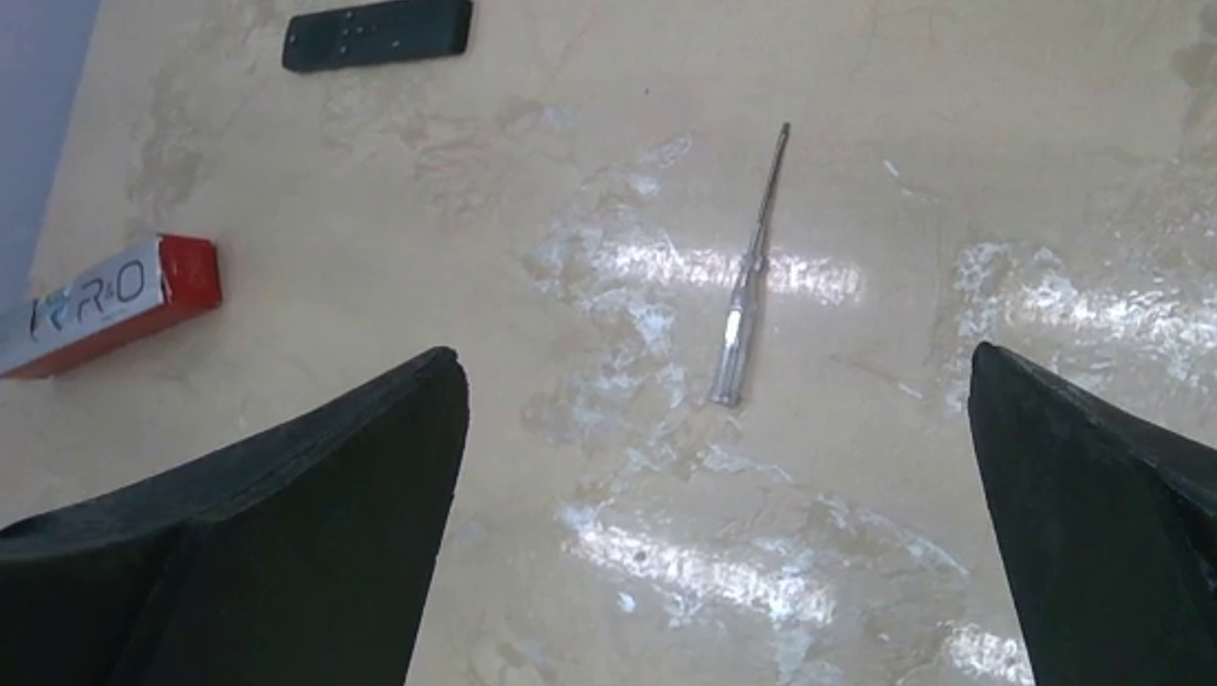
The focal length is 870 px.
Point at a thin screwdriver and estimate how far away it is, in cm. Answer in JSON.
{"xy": [728, 389], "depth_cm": 40.4}
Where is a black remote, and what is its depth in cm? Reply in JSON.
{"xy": [413, 27], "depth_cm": 52.3}
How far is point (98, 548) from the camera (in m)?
0.064
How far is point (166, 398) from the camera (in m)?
0.578
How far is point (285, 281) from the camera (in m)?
0.548
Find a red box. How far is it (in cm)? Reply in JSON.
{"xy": [155, 285], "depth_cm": 53.8}
